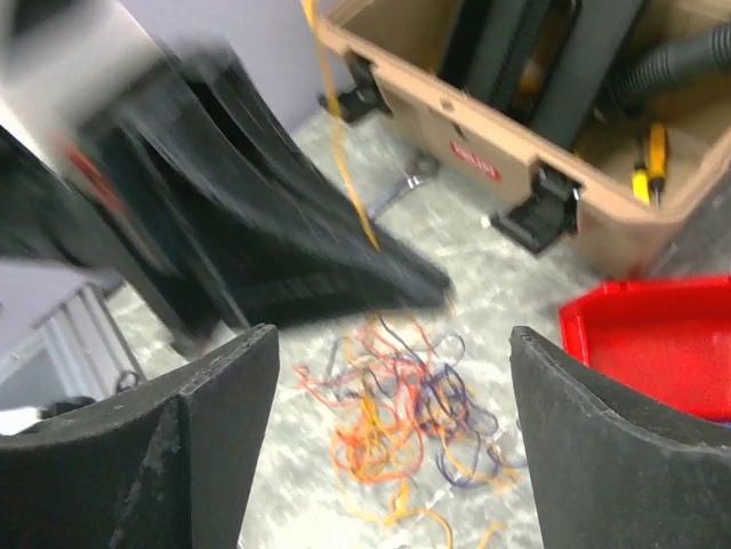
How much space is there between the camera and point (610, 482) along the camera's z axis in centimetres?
7.0

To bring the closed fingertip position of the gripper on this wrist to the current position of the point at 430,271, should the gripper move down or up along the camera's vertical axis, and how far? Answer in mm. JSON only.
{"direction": "up", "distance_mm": 19}

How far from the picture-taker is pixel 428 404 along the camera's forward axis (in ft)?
1.688

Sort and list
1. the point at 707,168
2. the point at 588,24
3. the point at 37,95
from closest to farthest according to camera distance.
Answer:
the point at 37,95
the point at 707,168
the point at 588,24

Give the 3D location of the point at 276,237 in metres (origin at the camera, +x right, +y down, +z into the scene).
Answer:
(-0.029, -0.013, 0.170)

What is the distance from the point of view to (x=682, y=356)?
0.449 m

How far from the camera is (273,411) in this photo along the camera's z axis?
57.1 centimetres

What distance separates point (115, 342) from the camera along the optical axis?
2.260 ft

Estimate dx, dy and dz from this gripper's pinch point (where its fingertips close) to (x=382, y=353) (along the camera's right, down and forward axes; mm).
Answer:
(11, 71, 409)

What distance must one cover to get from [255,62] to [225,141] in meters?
0.595

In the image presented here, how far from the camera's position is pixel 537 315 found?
51.6cm

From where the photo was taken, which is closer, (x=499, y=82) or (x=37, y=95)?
(x=37, y=95)

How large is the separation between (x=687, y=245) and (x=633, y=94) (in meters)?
0.168

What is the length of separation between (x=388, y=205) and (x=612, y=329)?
1.015 ft

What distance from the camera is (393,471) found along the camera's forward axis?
49.8cm

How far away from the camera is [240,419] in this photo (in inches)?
4.61

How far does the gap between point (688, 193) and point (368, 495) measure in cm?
39.6

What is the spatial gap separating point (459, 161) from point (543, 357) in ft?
1.667

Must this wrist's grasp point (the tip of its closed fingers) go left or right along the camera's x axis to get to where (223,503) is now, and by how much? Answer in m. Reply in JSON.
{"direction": "left", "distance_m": 0.038}

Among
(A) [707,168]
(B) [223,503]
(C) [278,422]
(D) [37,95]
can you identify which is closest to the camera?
(B) [223,503]

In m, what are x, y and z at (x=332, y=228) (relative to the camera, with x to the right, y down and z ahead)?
(-0.011, -0.016, 0.178)

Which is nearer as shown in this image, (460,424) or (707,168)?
(707,168)

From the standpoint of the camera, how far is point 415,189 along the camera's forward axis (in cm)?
64.1

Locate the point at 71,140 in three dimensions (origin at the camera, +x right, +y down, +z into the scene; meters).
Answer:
(-0.078, -0.036, 0.139)

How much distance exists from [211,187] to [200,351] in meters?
0.071

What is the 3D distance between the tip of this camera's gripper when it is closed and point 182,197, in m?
0.078

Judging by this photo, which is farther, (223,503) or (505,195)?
(505,195)
